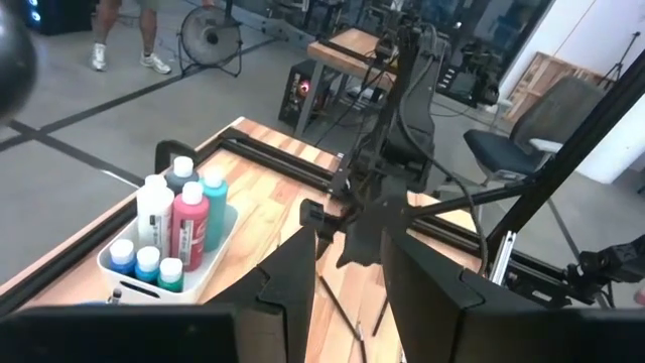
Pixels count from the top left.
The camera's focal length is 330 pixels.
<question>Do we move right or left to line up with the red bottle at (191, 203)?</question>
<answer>Left</answer>
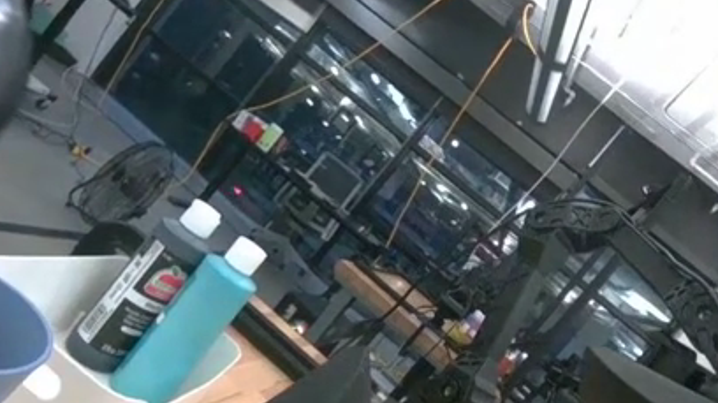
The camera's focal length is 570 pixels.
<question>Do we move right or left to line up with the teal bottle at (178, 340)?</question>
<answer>Left</answer>
